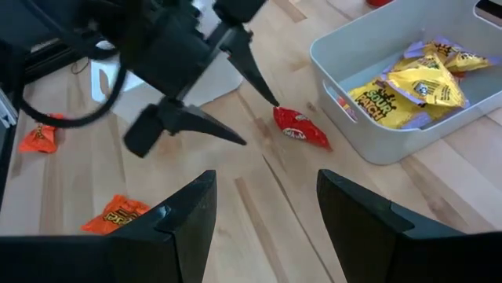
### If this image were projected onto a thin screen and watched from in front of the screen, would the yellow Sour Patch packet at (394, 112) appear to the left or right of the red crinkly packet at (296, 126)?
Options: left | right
right

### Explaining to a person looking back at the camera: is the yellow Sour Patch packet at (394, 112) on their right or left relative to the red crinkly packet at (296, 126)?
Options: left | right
left

